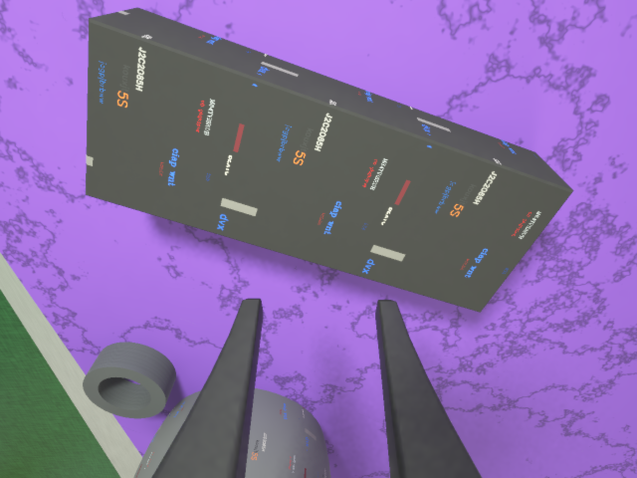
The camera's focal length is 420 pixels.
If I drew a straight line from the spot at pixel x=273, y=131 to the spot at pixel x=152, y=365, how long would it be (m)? 0.179 m
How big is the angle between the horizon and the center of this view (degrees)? 56°
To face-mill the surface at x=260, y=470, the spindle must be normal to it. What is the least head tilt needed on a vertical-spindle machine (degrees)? 89°
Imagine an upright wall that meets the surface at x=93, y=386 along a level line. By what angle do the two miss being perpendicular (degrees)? 2°
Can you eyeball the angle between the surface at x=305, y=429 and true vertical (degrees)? 10°
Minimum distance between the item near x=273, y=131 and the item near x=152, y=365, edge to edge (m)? 0.123 m
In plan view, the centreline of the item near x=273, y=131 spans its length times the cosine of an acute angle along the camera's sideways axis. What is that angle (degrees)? 19°
